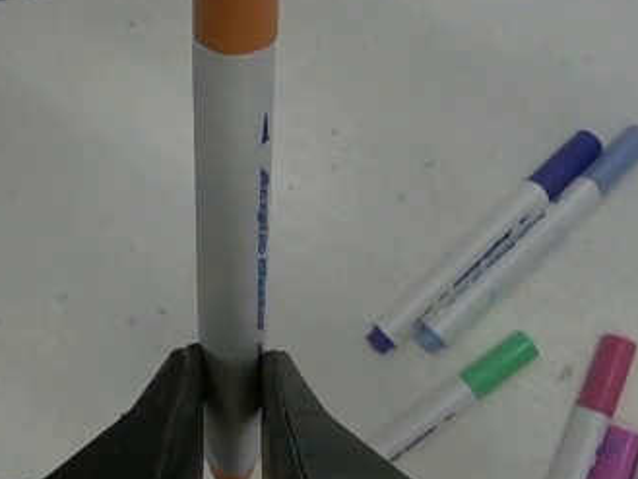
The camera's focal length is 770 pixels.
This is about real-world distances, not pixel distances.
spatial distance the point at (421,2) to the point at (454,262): 12.0cm
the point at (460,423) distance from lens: 31.0cm
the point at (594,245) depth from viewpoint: 31.7cm
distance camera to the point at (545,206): 31.7cm
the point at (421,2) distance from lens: 34.9cm
